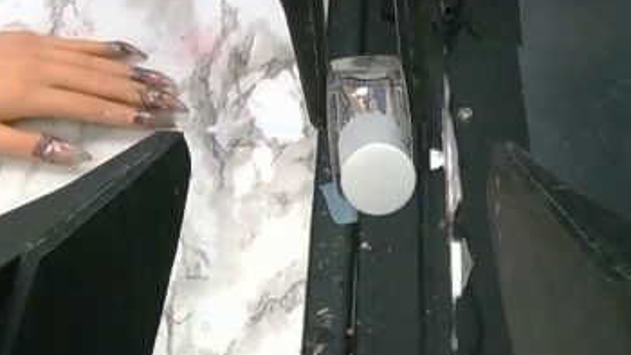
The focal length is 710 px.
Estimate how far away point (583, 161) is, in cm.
51.2
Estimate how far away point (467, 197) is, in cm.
48.4
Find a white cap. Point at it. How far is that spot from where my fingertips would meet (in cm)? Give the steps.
Where the fingertips would meet: pixel (331, 162), depth: about 14.9 cm
White cap: pixel (379, 177), depth: about 14.3 cm
Ahead = object depth - fingertip depth = 14.3 - 14.9 = -0.6 cm
Right of the fingertips: about 1.0 cm
Down from the fingertips: about 0.2 cm
Distance = sqrt(ahead^2 + right^2 + down^2) = sqrt((-0.6)^2 + 1.0^2 + 0.2^2) = 1.2 cm
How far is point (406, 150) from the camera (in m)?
0.148
